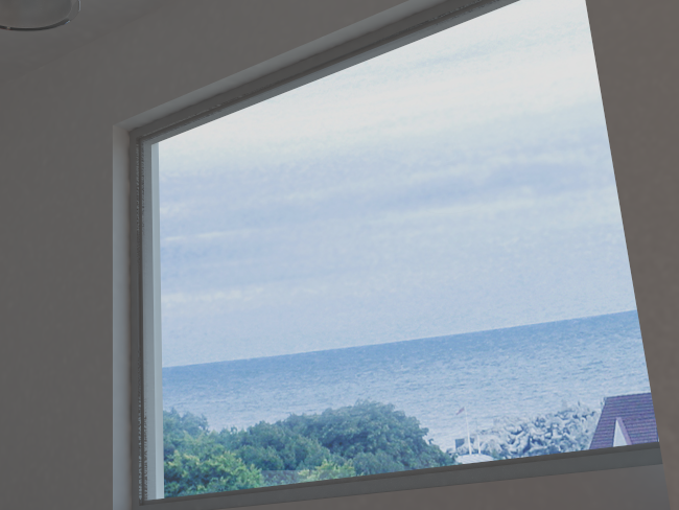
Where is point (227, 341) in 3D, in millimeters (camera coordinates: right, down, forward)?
(-471, 362, 3932)

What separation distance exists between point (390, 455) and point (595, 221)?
1.12m

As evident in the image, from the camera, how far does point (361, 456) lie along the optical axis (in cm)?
343

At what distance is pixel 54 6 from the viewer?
2973 mm

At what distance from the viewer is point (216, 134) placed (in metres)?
4.20

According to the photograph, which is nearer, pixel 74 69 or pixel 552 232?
pixel 552 232

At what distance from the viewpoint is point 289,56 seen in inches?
154

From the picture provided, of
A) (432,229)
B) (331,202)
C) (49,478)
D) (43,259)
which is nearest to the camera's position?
(432,229)

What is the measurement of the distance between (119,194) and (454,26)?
1.80 metres

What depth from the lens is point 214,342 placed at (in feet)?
13.0

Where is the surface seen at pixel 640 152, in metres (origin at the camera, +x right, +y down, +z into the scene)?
(0.88, -0.30, 2.66)

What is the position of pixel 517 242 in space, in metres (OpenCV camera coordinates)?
(0.62, -0.04, 3.21)

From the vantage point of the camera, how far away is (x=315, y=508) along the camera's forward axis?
335cm

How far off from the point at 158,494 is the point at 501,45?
2341 millimetres

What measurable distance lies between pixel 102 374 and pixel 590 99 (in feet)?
7.89

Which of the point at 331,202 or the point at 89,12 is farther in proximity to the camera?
the point at 89,12

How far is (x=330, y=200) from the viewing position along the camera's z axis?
3.74 metres

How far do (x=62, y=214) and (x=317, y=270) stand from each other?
152 cm

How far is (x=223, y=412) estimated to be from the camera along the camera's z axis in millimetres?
3872

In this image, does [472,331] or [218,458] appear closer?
[472,331]

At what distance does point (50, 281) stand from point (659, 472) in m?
2.99

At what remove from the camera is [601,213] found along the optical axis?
305cm

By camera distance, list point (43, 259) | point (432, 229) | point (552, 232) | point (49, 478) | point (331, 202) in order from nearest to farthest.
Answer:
point (552, 232), point (432, 229), point (331, 202), point (49, 478), point (43, 259)
